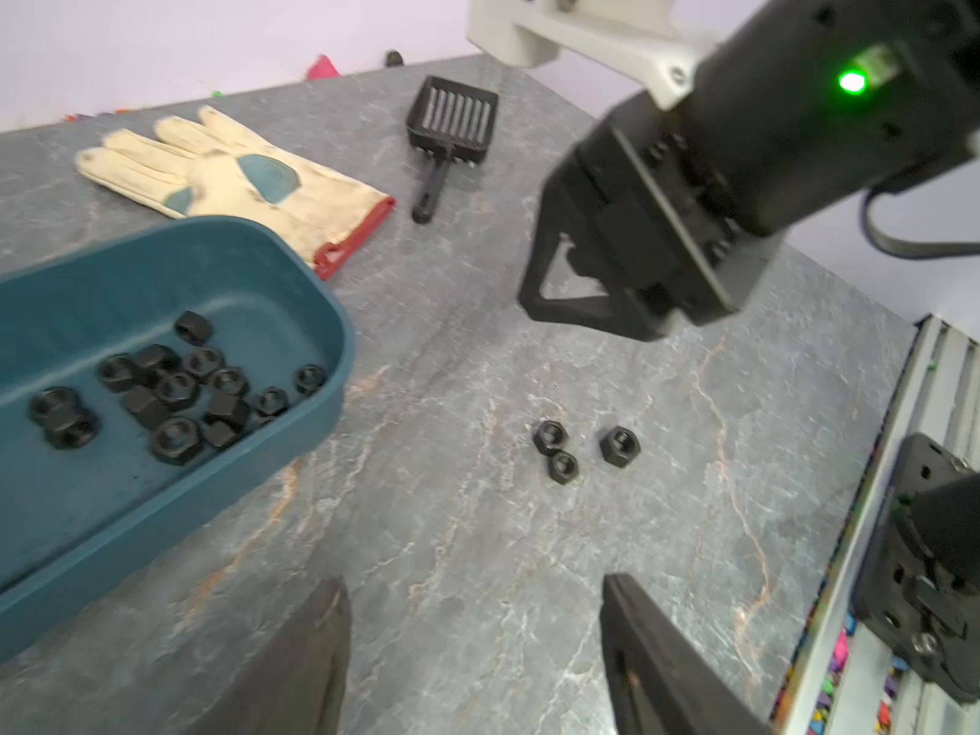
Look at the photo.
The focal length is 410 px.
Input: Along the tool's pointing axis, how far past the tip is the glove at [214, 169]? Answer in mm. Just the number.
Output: 335
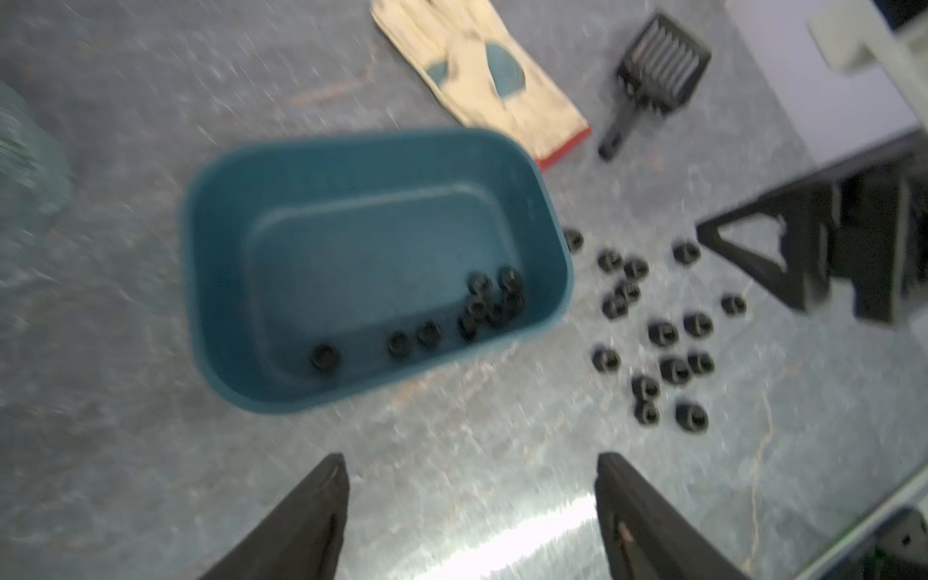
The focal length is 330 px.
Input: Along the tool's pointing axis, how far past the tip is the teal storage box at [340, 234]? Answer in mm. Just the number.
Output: 200
